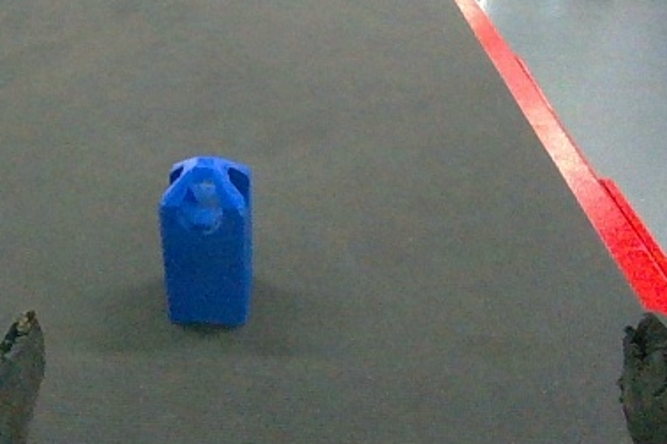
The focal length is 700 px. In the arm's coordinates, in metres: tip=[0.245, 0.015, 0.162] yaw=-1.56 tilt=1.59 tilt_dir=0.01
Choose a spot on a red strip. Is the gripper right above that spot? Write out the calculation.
Red strip: pixel (660, 288)
Where the gripper would land: below the picture
Gap right in the picture ≈ 0.239 m
Gap up in the picture ≈ 0.268 m
Picture right, in the arm's axes = (cos(yaw), sin(yaw)) = (cos(-1.56), sin(-1.56)) = (0.011, -1.000)
Picture up, in the arm's axes = (-sin(yaw), cos(yaw)) = (1.000, 0.011)
Move = gap right × picture right + gap up × picture up = 0.239 × (0.011, -1.000) + 0.268 × (1.000, 0.011) = (0.271, -0.236) m
Target = tip + move = (0.245, 0.015) + (0.271, -0.236) = (0.516, -0.221) m
Distance to move = √(0.271² + (-0.236)²) = 0.359 m
Lined up (within 0.02 m)? 0.359 ≥ 0.02, so no
